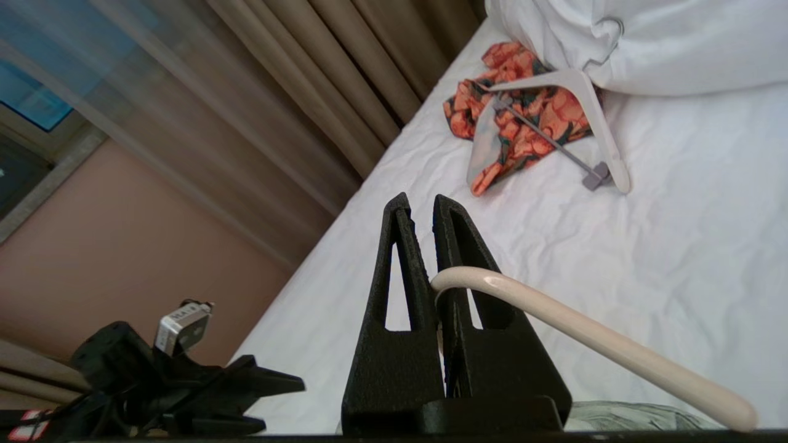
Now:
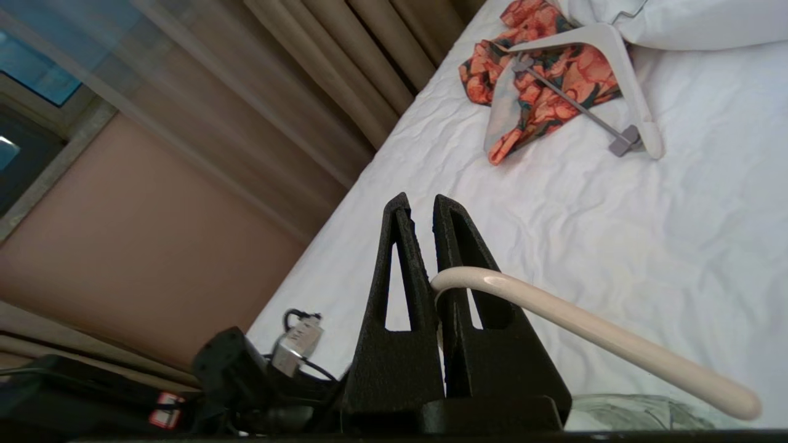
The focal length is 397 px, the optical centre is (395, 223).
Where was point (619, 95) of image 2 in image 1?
[590, 133]
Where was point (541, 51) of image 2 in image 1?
[519, 91]
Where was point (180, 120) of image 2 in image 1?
[170, 147]
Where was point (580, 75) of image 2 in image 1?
[555, 114]
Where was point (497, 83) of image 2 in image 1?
[479, 120]
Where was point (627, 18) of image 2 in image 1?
[595, 65]
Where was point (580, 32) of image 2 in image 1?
[554, 76]
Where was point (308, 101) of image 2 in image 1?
[296, 131]
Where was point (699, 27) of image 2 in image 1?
[658, 76]
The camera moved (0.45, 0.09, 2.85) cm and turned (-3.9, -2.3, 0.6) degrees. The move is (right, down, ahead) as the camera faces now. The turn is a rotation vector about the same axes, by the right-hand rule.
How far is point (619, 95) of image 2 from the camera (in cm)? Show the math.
In image 1: (590, 133)
Lens distortion: small
Without the rotation = (590, 133) rotated by (3.9, 2.3, -0.6) degrees = (613, 100)
Parallax in x = 613 - 619 = -6 px, too small to triangulate
Estimated depth ~ 67.6 cm
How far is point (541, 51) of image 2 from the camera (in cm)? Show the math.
In image 1: (519, 91)
Lens distortion: small
Without the rotation = (519, 91) rotated by (3.9, 2.3, -0.6) degrees = (539, 57)
Parallax in y = 57 - 51 = 6 px, too small to triangulate
Estimated depth ~ 81.4 cm
